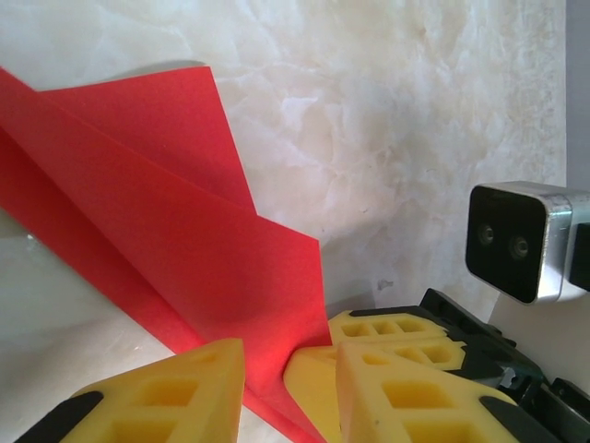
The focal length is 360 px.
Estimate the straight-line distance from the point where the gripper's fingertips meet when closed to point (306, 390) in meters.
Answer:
0.029

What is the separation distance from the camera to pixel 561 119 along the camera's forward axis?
1.499ft

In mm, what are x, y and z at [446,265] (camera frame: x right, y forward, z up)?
(108, 247, -28)

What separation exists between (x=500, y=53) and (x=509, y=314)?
25.7 cm

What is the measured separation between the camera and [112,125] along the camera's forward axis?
10.3 cm

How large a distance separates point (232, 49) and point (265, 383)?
0.119m

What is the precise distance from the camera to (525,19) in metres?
0.352

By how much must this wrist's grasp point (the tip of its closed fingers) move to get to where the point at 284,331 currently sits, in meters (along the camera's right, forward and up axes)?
(-0.002, 0.027, -0.001)

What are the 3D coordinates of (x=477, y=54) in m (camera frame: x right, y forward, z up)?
(0.144, 0.274, 0.130)

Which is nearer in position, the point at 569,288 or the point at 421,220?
the point at 569,288

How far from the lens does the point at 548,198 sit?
0.114 metres

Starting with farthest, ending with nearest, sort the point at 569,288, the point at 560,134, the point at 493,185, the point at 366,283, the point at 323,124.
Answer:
the point at 560,134, the point at 366,283, the point at 323,124, the point at 493,185, the point at 569,288

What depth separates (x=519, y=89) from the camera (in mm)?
343

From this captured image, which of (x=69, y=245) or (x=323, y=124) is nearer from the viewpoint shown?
(x=69, y=245)

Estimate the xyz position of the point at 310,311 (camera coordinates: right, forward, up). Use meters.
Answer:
(0.007, 0.122, -0.029)

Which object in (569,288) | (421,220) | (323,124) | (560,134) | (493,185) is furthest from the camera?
(560,134)

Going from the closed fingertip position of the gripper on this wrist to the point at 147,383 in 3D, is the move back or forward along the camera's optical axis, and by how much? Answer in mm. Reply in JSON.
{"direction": "back", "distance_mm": 25}

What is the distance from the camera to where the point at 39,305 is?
0.306 ft

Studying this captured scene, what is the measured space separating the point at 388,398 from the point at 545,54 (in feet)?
1.567

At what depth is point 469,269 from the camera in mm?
154

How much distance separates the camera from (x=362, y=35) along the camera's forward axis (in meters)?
0.180

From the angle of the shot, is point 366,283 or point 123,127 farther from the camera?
point 366,283

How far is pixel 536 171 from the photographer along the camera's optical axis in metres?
0.384

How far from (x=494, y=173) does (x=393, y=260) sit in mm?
166

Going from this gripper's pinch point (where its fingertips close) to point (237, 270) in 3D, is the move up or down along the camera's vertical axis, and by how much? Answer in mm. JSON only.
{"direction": "up", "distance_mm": 20}

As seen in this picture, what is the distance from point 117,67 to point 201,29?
34mm
